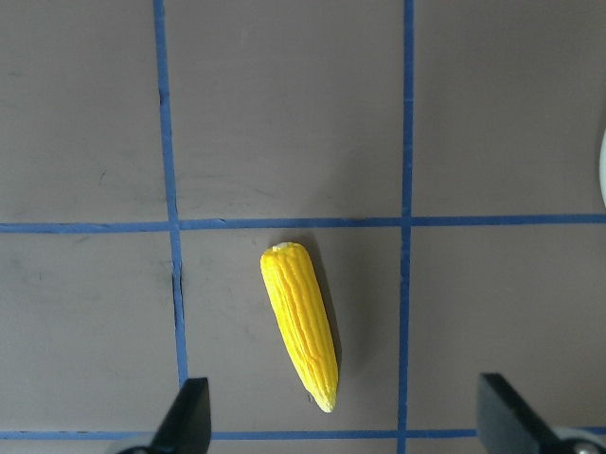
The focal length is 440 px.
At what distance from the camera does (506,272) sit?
0.458 m

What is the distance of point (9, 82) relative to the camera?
432 millimetres

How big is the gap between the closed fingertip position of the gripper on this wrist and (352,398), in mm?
351

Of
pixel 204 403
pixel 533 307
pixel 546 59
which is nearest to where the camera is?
pixel 204 403

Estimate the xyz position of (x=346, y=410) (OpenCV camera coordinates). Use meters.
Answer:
(0.043, 0.204, 0.485)

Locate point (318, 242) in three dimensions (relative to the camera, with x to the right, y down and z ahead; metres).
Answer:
(0.012, 0.017, 0.456)

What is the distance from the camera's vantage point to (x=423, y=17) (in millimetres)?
419

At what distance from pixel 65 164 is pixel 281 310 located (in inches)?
10.42

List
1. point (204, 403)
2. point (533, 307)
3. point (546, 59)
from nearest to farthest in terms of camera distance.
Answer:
1. point (204, 403)
2. point (546, 59)
3. point (533, 307)

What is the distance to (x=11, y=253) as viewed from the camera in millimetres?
459

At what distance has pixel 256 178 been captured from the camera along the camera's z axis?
0.445 meters

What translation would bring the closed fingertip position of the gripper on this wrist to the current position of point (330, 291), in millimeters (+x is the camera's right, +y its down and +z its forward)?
(13, 11, 304)

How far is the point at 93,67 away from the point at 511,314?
49.6 cm

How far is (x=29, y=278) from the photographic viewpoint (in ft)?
1.520

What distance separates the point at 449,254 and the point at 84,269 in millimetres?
383

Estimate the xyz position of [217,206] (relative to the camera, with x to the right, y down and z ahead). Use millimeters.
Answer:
(-92, -20, 450)

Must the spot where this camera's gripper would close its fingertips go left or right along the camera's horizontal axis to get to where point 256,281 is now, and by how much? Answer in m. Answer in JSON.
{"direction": "left", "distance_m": 0.066}

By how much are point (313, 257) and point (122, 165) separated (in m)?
0.217

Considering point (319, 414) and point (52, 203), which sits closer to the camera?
point (52, 203)

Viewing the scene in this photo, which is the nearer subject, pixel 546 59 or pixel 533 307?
pixel 546 59

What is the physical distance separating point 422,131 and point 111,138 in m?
0.312

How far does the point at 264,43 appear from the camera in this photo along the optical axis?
0.424 metres

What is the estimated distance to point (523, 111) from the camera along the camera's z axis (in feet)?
1.418

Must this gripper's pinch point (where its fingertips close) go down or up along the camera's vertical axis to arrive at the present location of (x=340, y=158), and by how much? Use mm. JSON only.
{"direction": "up", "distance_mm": 127}

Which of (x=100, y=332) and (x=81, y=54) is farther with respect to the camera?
(x=100, y=332)

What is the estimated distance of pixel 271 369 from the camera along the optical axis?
0.479 metres

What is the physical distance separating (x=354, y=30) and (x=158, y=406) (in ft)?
1.466
